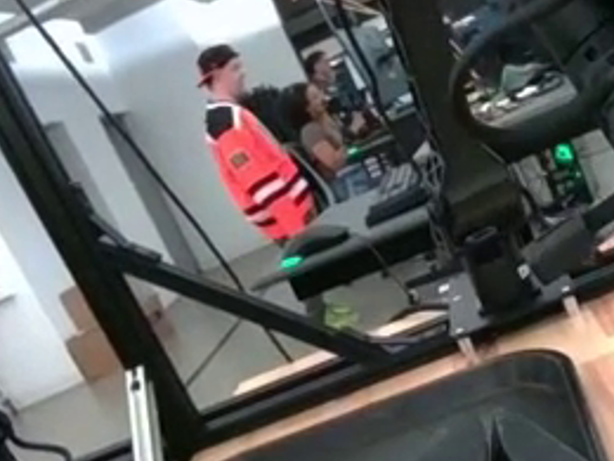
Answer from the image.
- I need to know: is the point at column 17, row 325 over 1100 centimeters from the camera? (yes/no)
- No
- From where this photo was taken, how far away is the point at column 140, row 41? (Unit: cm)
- About 521.9 centimeters from the camera.
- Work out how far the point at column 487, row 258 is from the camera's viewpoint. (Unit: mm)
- Close to 714 millimeters.
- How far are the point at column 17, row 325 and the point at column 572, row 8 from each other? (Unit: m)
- Around 5.440 meters.
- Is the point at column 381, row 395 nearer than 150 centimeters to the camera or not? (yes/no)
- Yes
